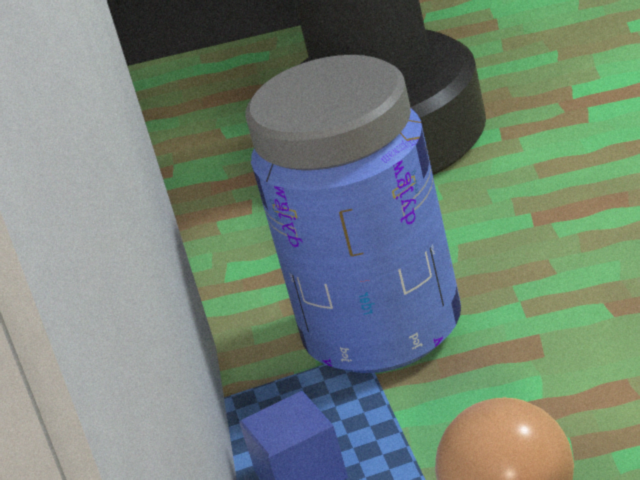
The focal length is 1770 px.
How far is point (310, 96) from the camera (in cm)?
60.6
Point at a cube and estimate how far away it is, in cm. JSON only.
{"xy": [293, 442], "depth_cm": 57.9}
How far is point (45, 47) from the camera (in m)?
0.401
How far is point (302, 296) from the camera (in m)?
0.628
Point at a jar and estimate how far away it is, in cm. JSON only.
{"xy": [353, 213], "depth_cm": 59.7}
